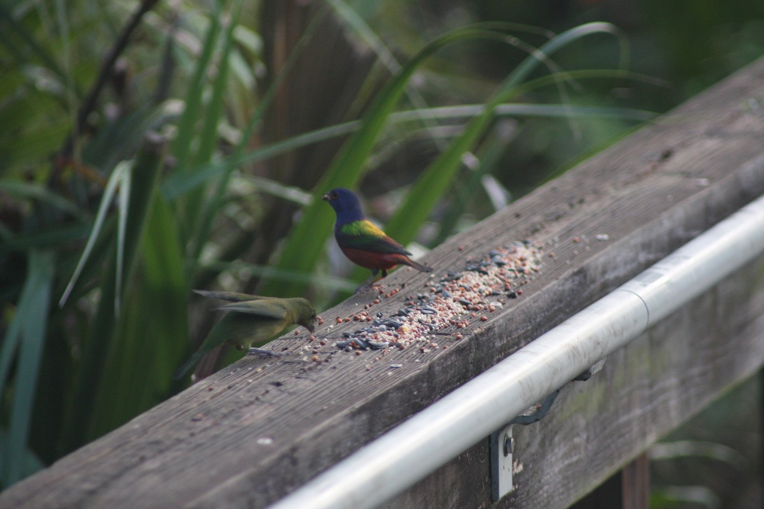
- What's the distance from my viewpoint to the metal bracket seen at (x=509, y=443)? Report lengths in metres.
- 0.94 meters.
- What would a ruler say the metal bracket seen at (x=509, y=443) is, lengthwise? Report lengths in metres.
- Around 0.15 meters, longest side.
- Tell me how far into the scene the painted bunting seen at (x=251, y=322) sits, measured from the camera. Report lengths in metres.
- Approximately 0.95 meters.
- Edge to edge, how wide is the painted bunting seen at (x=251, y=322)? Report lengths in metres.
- Just about 0.05 meters.
